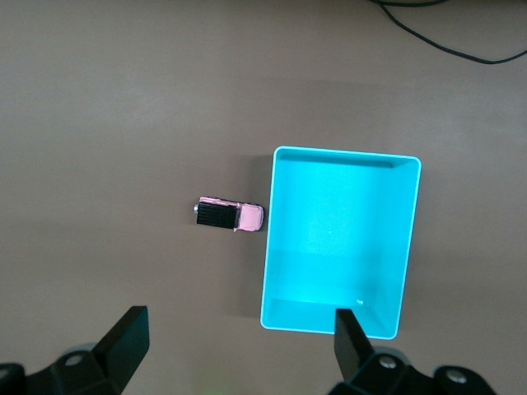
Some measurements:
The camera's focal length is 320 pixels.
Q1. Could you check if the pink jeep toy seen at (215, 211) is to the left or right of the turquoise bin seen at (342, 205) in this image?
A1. Left.

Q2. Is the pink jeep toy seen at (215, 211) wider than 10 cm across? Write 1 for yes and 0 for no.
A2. 0

